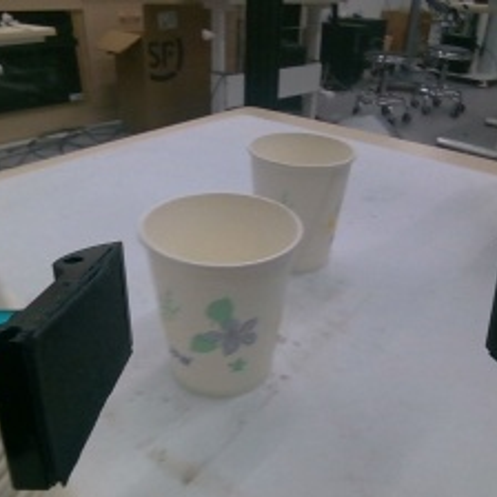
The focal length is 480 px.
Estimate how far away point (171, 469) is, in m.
0.201
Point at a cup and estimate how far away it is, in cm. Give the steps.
Location: (218, 238)
Edges: (220, 194), (220, 396)
Span in pixels = 396 - 194 = 202 px
Physical span ~ 9.9 cm
Distance = focal length * physical span / span in pixels = 480 * 9.9 / 202 = 23.5 cm
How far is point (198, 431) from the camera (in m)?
0.217
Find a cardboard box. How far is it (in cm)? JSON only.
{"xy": [160, 52], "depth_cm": 243.7}
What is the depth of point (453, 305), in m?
0.310
